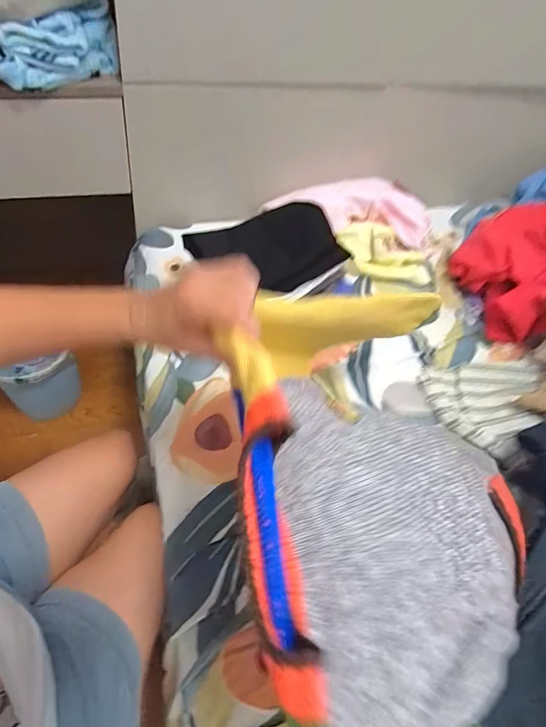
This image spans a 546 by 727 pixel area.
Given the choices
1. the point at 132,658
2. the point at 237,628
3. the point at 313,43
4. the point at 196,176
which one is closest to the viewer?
the point at 132,658

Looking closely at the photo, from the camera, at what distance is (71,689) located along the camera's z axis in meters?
0.37

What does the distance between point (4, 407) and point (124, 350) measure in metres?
0.41

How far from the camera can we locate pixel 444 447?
0.42 m

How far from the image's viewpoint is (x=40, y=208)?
2.493ft

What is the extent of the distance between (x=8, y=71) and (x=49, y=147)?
0.12 m

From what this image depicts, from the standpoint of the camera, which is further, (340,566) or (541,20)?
(541,20)

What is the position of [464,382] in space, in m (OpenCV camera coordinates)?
(0.311, 0.035, 0.754)

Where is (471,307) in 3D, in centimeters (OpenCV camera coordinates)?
(37.2, -10.8, 87.5)

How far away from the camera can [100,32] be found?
0.64 metres

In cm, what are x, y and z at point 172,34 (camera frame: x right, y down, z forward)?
(-14.8, -44.8, 53.3)

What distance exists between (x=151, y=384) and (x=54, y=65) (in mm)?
539

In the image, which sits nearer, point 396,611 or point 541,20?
point 396,611

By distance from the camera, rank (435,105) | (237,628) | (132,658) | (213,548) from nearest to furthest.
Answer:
(132,658) < (237,628) < (213,548) < (435,105)

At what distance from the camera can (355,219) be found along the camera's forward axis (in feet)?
2.85

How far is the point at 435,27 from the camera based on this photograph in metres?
0.71

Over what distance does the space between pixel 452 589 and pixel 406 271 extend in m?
0.67

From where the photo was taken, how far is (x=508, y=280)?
0.82m

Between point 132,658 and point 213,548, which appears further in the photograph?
point 213,548

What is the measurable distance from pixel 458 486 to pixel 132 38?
2.274ft

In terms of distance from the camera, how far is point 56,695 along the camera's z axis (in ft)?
1.20

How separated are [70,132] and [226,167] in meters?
0.29

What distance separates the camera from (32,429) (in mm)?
1033
